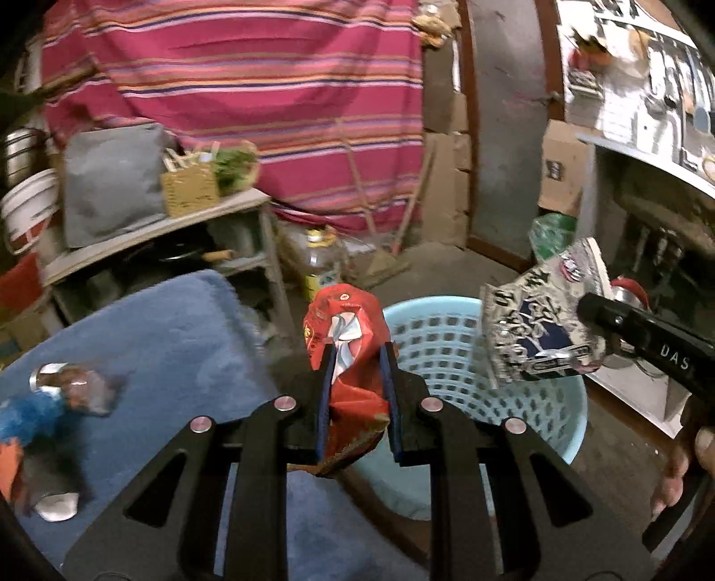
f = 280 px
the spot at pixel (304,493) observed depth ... 14 cm.
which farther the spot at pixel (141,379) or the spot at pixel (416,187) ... The spot at pixel (416,187).
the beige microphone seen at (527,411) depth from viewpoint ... Not in the image.
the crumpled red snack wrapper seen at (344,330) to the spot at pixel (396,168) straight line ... 143 cm.
